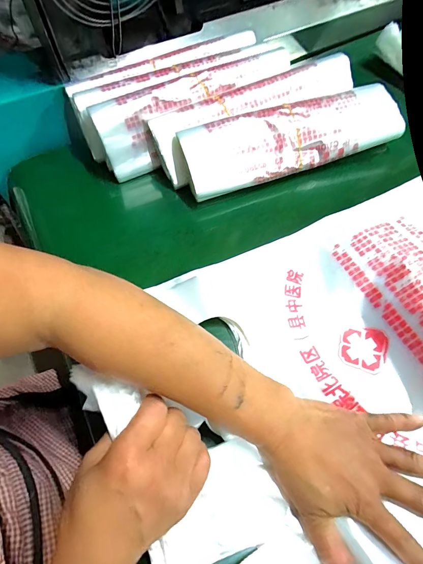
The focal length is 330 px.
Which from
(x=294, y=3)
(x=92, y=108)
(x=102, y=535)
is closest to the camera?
(x=102, y=535)

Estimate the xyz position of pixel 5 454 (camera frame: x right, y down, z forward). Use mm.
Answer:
(-194, 162, 309)

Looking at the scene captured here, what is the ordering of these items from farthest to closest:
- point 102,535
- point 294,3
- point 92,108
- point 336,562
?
1. point 294,3
2. point 92,108
3. point 336,562
4. point 102,535

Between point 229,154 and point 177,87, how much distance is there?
124mm

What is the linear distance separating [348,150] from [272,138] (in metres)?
0.107

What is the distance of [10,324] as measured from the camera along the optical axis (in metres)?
0.185

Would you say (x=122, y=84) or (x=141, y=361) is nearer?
(x=141, y=361)

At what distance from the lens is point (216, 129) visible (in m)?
0.424

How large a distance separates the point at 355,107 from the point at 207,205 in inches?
9.47

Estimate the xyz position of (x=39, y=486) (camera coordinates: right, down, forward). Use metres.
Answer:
(-0.159, 0.190, 0.305)

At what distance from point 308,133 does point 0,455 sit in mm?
499

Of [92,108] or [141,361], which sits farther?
[92,108]

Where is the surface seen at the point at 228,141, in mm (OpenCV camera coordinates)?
(21, -182, 425)

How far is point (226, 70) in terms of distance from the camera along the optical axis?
0.466 m

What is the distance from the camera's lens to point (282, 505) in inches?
10.42

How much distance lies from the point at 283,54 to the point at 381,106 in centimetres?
16.0

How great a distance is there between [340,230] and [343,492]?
25.8 centimetres

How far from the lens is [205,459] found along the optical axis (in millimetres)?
255

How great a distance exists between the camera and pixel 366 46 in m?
0.621

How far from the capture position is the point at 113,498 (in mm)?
208

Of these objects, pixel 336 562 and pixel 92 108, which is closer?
pixel 336 562

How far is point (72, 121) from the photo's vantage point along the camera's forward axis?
0.485 m

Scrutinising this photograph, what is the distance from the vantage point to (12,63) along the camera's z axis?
0.489 m
